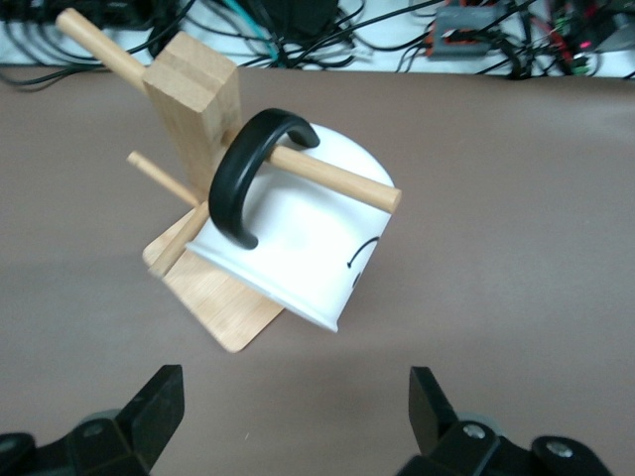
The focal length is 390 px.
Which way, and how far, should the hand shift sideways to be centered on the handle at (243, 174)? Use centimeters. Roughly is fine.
2cm left.
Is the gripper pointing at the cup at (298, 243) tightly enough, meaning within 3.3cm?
No.
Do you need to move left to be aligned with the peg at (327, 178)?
No.
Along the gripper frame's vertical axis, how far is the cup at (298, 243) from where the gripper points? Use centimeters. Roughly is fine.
6cm up.
